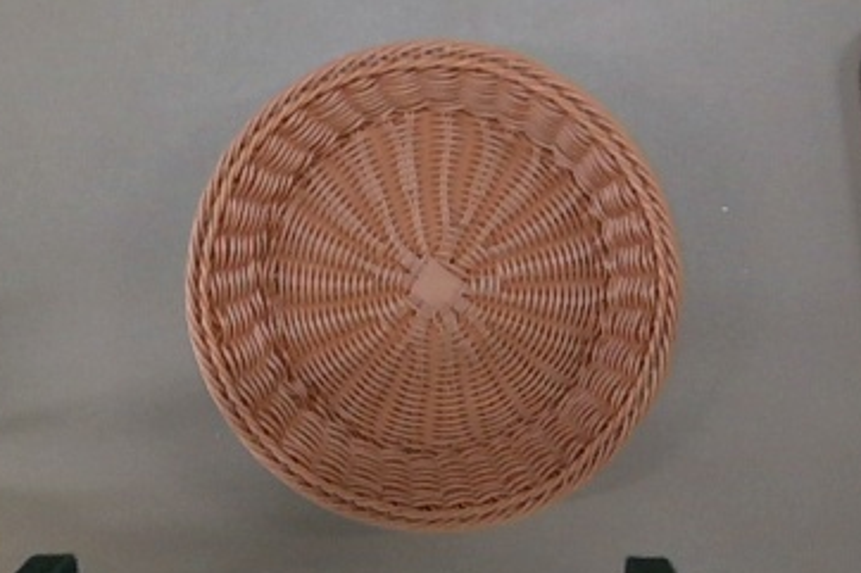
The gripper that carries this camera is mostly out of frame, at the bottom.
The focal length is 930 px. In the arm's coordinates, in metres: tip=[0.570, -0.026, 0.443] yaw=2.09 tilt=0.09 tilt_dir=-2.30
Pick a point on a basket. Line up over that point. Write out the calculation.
Basket: at (431, 284)
Going straight down, the gripper lands at: (423, 301)
Offset right in the image ≈ 0.005 m
Offset up in the image ≈ 0.011 m
Image right, in the arm's axes = (cos(yaw), sin(yaw)) = (cos(2.09), sin(2.09)) = (-0.496, 0.868)
Image up, in the arm's axes = (-sin(yaw), cos(yaw)) = (-0.868, -0.496)
Move = offset right × image right + offset up × image up = 0.005 × (-0.496, 0.868) + 0.011 × (-0.868, -0.496) = (-0.012, -0.001) m
Goal = tip + move = (0.570, -0.026) + (-0.012, -0.001) = (0.558, -0.027) m
Distance to move = √((-0.012)² + (-0.001)²) = 0.012 m
Already lined up (within 0.02 m)? 0.012 < 0.02, so yes
